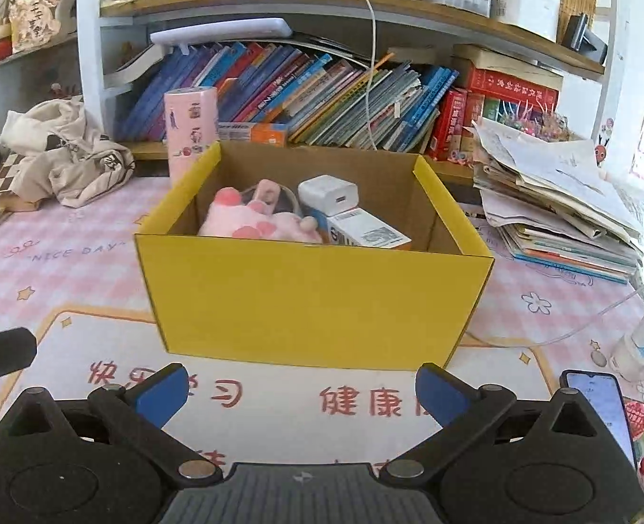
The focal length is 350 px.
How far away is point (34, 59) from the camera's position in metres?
0.641

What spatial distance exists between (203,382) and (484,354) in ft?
0.851

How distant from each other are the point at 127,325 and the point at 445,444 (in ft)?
1.046

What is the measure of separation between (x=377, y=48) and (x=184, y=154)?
44.0 cm

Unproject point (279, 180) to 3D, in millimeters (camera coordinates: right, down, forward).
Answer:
(-50, -97, 412)

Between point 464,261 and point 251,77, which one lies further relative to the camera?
point 251,77

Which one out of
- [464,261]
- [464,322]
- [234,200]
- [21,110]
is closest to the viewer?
[464,261]

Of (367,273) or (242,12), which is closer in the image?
(367,273)

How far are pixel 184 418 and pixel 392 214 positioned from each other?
1.079 ft

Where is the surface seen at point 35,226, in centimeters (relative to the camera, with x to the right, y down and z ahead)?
(-46.2, -6.6, 43.6)

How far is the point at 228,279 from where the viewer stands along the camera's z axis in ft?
0.756

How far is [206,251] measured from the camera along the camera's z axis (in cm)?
21.7

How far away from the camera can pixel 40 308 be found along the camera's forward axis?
299 mm

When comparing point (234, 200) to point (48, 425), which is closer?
point (48, 425)

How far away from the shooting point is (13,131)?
41.5cm

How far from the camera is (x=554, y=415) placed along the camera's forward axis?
66 millimetres

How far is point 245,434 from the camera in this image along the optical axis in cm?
22.9

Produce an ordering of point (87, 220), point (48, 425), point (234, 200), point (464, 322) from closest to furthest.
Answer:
1. point (48, 425)
2. point (464, 322)
3. point (234, 200)
4. point (87, 220)

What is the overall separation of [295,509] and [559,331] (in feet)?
1.374

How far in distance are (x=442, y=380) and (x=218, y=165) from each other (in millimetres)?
352

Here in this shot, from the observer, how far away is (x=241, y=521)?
4.0 cm

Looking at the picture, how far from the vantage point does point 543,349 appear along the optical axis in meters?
0.321

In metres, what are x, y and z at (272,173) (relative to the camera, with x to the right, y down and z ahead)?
(-0.057, -0.105, 0.408)
